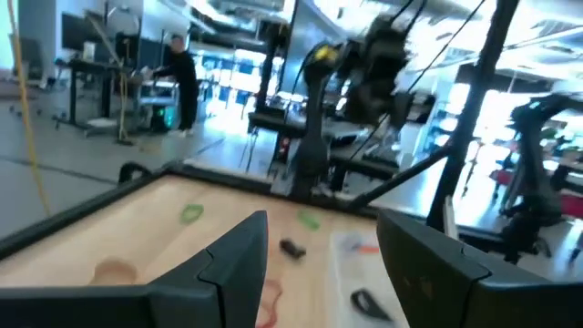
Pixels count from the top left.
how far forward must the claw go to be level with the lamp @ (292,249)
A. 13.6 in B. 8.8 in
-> A
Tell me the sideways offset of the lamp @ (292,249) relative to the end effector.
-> Left 0.5 in
